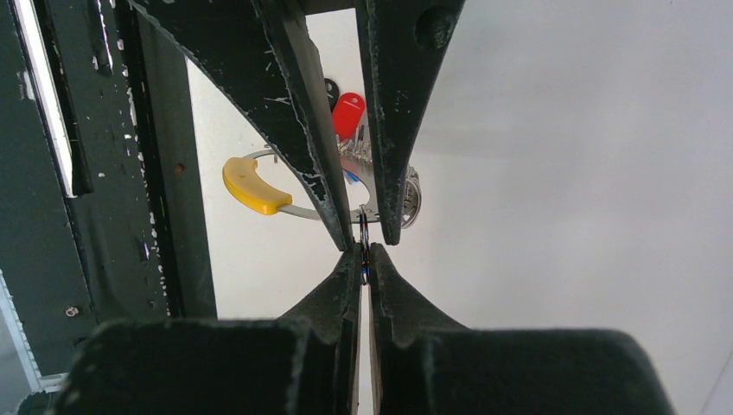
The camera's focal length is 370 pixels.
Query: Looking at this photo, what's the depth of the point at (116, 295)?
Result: 32.4 cm.
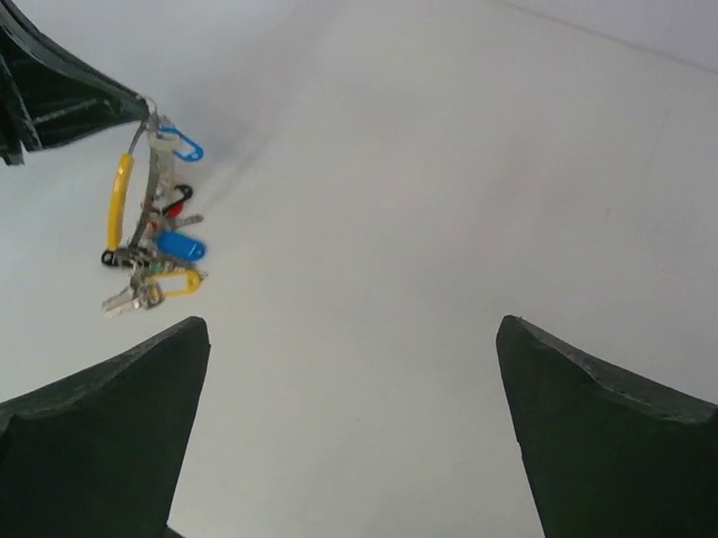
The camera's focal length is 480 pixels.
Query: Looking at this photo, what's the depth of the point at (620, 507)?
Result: 8.1 cm.
